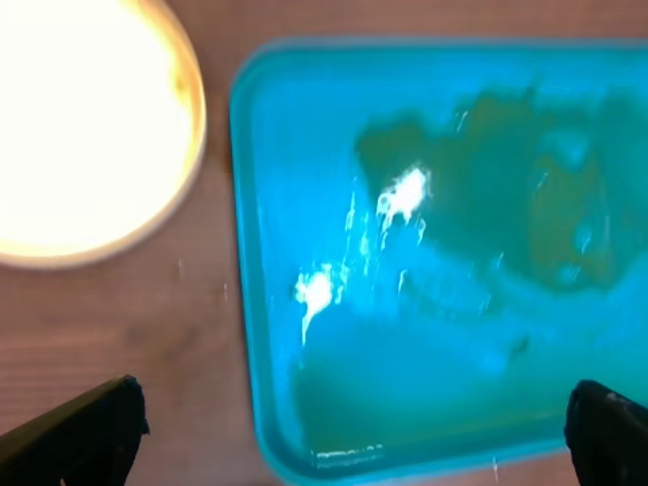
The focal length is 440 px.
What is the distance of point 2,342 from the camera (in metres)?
0.282

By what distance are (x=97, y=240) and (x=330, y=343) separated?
0.529 ft

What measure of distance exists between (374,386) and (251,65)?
0.783 feet

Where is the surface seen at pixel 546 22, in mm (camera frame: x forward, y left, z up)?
(358, -189, 188)

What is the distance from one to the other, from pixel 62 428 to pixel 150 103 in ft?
0.875

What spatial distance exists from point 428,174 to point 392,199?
35mm

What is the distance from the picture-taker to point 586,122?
34.6cm

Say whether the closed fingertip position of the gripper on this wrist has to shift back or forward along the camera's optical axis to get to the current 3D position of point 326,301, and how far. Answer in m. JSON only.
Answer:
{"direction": "forward", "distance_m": 0.210}

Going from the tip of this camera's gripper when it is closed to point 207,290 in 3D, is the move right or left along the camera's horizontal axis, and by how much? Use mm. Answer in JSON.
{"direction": "left", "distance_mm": 83}

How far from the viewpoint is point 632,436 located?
70mm

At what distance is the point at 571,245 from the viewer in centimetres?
33.0

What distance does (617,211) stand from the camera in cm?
33.8

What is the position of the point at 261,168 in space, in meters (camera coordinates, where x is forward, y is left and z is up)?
(0.310, 0.043, 0.052)

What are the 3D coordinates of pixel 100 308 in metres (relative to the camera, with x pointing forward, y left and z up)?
(0.290, 0.143, -0.042)

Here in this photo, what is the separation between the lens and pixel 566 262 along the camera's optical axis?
0.328 m

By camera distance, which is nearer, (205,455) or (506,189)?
(205,455)

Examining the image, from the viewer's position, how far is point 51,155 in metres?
0.293

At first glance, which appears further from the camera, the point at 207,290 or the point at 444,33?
the point at 444,33

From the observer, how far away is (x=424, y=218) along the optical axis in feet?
1.049

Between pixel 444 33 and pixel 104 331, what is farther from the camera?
pixel 444 33

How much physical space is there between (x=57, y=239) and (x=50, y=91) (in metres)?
0.099

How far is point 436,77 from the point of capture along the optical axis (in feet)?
1.101

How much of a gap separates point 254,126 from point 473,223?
17.5 centimetres

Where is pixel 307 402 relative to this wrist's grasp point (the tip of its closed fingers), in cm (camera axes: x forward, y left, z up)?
(20.0, 1.7, -7.3)

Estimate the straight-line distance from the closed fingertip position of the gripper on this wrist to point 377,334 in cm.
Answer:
21.5
